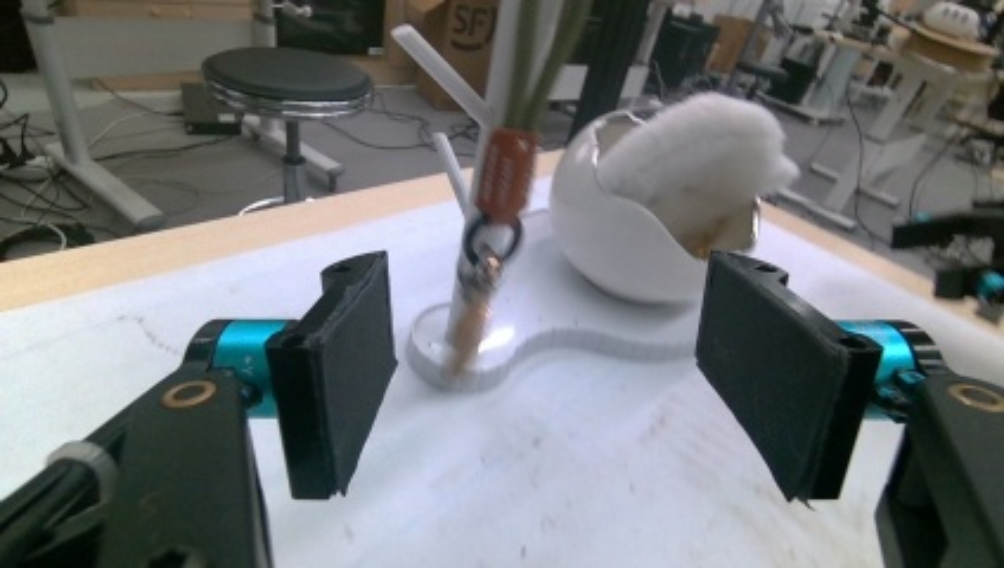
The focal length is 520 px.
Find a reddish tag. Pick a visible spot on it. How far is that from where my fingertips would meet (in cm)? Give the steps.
Where the fingertips would meet: pixel (546, 318), depth ~ 11.4 cm
Reddish tag: pixel (510, 155), depth ~ 20.2 cm
Forward = object depth - fingertip depth = 20.2 - 11.4 = 8.8 cm
Right of the fingertips ~ -0.7 cm
Down from the fingertips ~ -5.8 cm
Straight-line distance = sqrt(forward**2 + right**2 + down**2) = sqrt(8.8**2 + (-0.7)**2 + (-5.8)**2) = 10.6 cm
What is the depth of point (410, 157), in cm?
202.6
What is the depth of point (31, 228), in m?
1.233
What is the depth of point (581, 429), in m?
0.262
